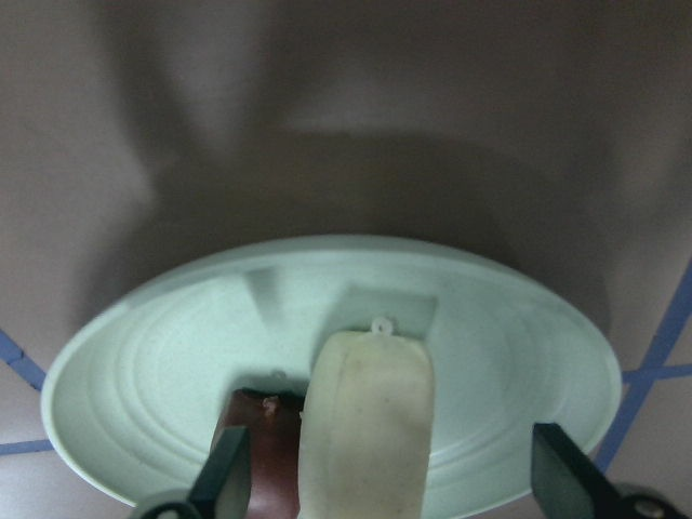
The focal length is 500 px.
the plate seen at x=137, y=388 lateral offset from jaws ... left by 9 centimeters
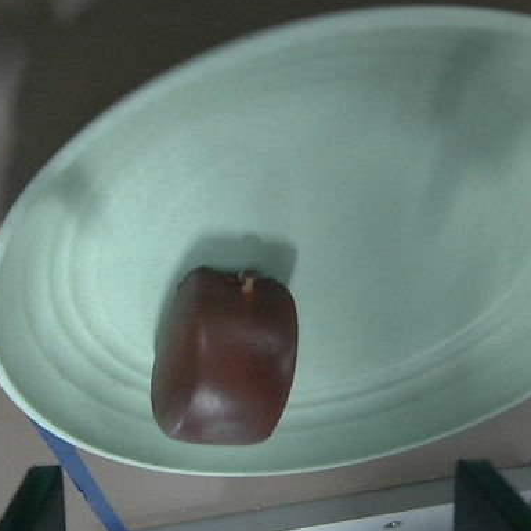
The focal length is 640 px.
the plate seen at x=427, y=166 lateral offset from jaws ... right by 5 centimeters
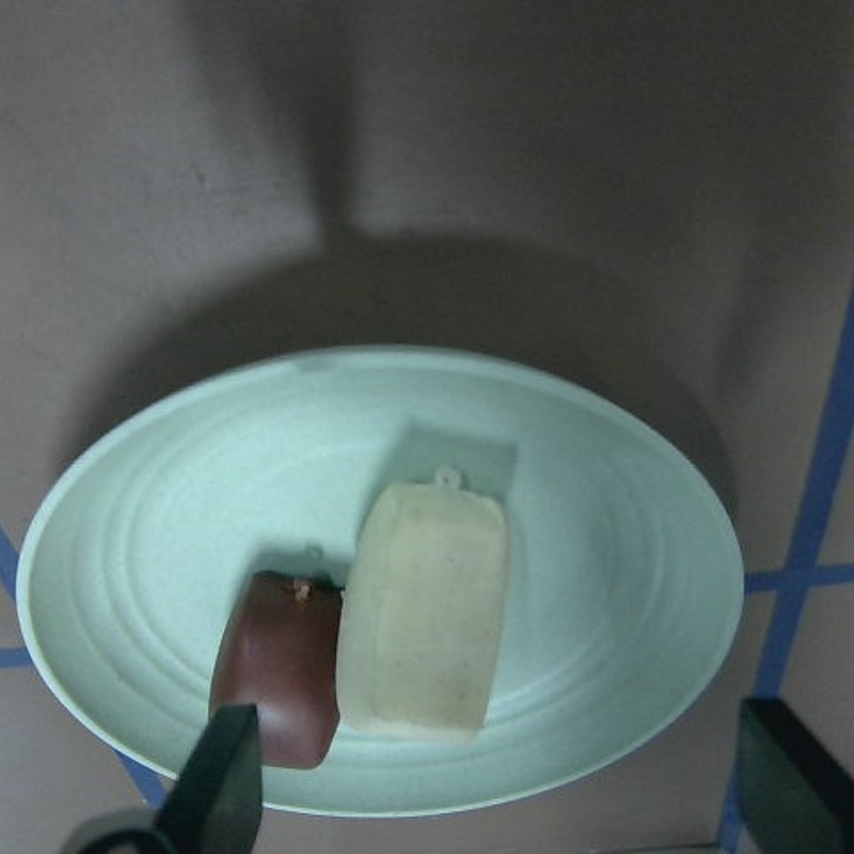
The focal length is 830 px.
the plate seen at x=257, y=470 lateral offset from jaws ... left by 6 centimeters
